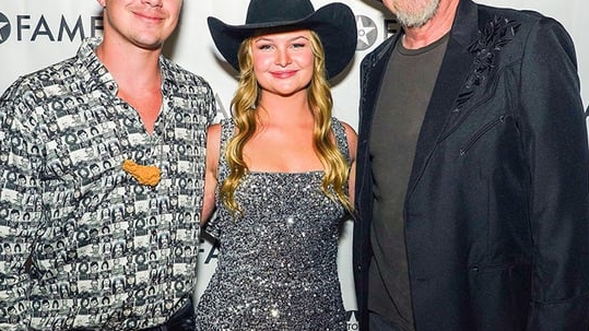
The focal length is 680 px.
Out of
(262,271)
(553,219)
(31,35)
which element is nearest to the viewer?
(553,219)

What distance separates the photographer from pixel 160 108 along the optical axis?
6.65 ft

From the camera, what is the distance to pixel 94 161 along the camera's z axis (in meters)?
1.86

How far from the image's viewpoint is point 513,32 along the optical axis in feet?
6.11

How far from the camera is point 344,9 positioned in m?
2.23

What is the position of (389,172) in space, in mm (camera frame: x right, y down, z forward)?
(284, 19, 2047)

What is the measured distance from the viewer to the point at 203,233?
280 centimetres

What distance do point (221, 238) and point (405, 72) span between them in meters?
0.79

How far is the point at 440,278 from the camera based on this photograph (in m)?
1.87

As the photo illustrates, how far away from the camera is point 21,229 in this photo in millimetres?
1800

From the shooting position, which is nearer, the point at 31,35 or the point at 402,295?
the point at 402,295

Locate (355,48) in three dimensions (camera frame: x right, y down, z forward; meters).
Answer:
(0.22, -0.42, 2.43)

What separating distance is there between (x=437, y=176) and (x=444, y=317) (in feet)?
1.27

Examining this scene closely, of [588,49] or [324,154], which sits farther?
[588,49]

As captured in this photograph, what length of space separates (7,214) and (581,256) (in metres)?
1.49

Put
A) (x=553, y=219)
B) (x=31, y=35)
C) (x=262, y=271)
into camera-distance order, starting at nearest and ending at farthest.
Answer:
1. (x=553, y=219)
2. (x=262, y=271)
3. (x=31, y=35)

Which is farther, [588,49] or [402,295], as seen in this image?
[588,49]

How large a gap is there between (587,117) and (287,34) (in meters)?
1.32

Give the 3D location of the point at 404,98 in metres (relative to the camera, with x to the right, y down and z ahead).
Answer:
(0.34, -0.20, 2.07)

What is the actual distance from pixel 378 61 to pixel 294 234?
64cm

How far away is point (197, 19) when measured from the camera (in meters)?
2.69

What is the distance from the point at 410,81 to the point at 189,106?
0.68 m

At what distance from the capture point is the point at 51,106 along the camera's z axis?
1829mm
